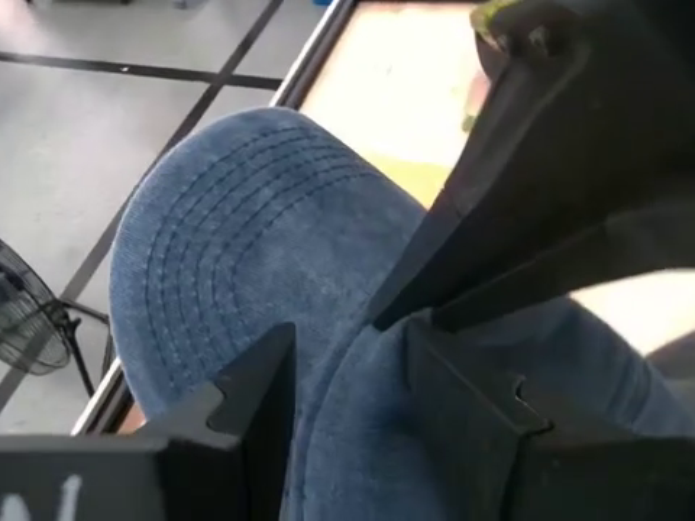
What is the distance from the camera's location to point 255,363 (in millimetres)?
81

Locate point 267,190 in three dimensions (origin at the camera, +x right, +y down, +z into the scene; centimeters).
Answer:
(-2.4, -2.1, 13.8)

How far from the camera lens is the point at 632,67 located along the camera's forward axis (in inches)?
3.18

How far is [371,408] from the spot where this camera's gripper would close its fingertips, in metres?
0.018

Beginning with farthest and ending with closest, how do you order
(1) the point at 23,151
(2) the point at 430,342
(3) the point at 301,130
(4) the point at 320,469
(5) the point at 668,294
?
(1) the point at 23,151
(5) the point at 668,294
(3) the point at 301,130
(4) the point at 320,469
(2) the point at 430,342

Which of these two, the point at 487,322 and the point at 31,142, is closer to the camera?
the point at 487,322

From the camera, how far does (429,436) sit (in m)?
0.092

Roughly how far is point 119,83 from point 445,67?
2.321 meters

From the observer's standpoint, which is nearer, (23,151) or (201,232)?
(201,232)

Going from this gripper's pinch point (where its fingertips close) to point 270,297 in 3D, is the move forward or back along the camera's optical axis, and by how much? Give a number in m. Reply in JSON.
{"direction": "forward", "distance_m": 0.020}

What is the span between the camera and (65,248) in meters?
1.763

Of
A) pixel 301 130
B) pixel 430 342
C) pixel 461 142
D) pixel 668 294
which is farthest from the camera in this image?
pixel 461 142

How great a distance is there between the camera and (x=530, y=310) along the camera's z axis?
5.09 inches

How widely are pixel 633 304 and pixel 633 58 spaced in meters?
0.338

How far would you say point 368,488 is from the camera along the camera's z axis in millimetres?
114

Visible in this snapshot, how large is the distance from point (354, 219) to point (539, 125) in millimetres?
60

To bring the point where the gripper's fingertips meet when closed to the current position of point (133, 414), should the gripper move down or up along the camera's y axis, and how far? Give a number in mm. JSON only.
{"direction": "down", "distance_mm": 111}

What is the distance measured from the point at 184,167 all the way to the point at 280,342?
72mm

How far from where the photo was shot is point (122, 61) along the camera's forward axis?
2469 millimetres

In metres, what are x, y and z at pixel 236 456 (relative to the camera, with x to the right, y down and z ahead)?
(-0.013, 0.024, 0.055)

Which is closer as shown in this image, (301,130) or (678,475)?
(678,475)

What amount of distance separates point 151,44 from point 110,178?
1025mm

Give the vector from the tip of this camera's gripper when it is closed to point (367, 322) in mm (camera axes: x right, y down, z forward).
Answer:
(4, -4, 15)

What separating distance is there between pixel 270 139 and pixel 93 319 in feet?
5.366

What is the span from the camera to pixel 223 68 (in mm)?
2267

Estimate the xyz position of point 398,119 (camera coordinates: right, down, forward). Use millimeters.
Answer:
(54, -153, 515)

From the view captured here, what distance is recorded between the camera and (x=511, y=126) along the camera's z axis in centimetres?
9.8
